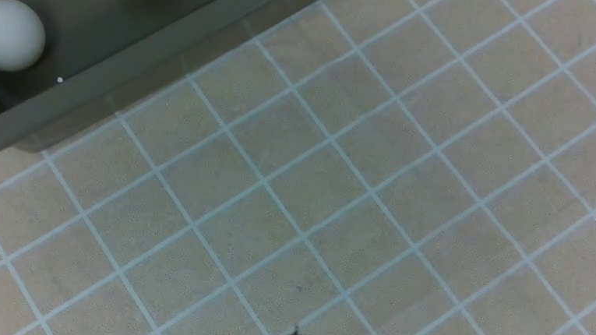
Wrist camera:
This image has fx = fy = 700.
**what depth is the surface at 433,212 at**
Depth: 0.406 meters.

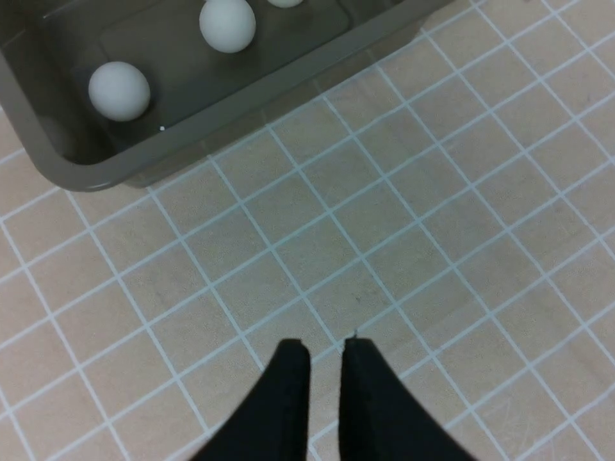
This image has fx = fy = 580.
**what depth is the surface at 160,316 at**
Depth: 0.379 meters.

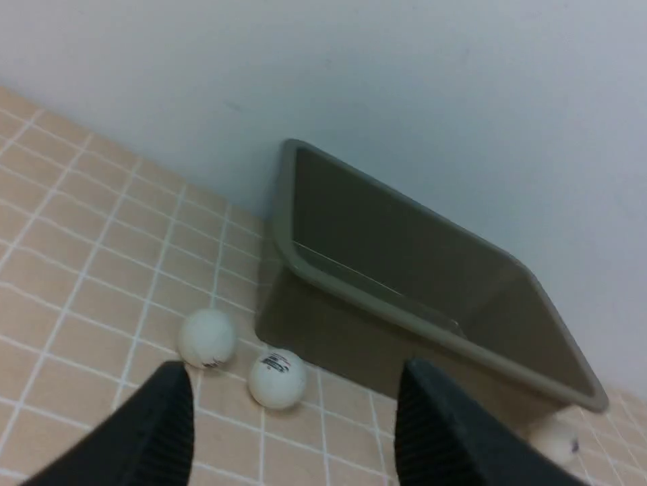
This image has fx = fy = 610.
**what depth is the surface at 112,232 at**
Depth: 0.469 meters.

